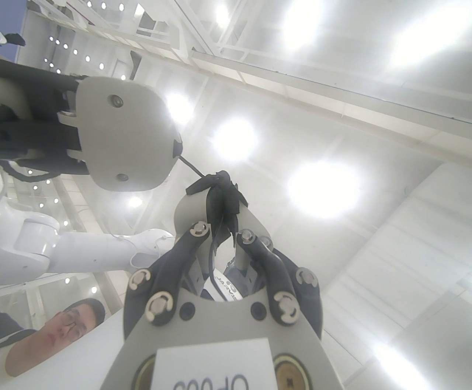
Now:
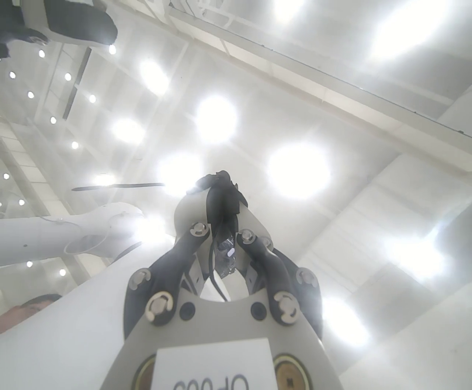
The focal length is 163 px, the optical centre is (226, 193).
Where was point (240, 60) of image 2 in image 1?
[256, 86]
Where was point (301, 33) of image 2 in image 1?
[315, 56]
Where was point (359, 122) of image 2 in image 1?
[387, 133]
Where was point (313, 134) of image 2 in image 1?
[335, 148]
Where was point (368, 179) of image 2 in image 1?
[406, 193]
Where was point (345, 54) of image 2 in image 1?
[363, 69]
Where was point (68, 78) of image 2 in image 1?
hidden
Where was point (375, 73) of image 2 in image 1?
[398, 83]
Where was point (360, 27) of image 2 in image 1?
[376, 43]
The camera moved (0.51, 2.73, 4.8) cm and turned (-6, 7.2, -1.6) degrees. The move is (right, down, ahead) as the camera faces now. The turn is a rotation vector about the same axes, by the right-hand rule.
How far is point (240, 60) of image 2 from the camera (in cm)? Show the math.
Match in image 1: (256, 86)
Lens distortion: small
Without the rotation = (256, 86) rotated by (6, -7.2, 1.6) degrees = (240, 63)
Parallax in y = 63 - 60 = 3 px, too small to triangulate
Estimated depth ~ 484.1 cm
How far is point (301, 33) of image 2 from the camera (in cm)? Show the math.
Match in image 1: (315, 56)
Lens distortion: small
Without the rotation = (315, 56) rotated by (6, -7.2, 1.6) degrees = (301, 37)
Parallax in y = 37 - 33 = 4 px, too small to triangulate
Estimated depth ~ 414.7 cm
